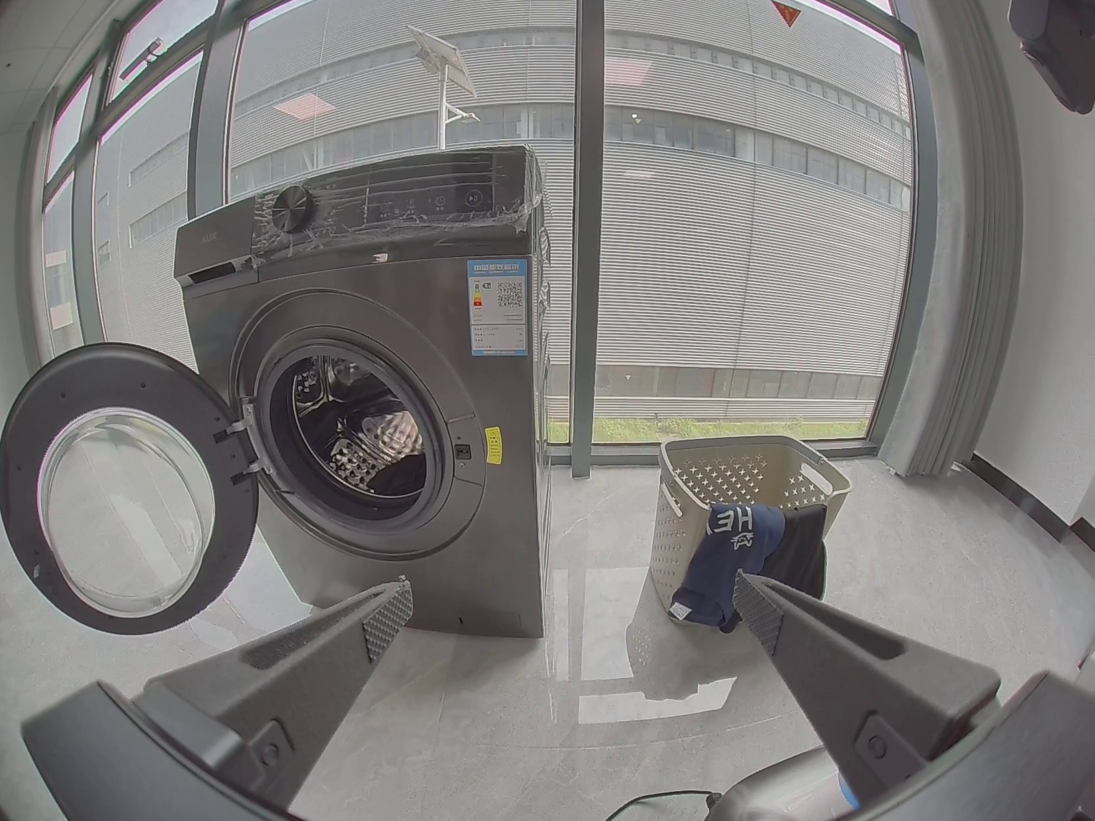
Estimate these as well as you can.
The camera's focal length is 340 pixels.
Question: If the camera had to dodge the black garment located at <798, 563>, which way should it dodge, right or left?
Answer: left

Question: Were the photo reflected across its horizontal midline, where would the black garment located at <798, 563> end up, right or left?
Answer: right

